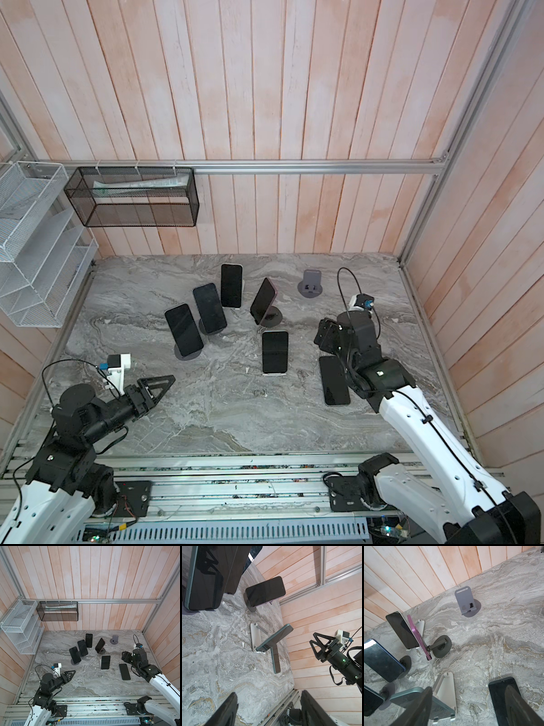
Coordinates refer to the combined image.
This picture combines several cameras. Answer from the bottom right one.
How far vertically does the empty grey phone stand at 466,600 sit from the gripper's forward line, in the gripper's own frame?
up by 28 millimeters

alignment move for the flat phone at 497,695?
right by 74 millimeters, down by 152 millimeters

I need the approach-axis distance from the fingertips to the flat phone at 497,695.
96 millimeters

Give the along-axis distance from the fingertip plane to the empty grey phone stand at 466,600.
304 millimeters

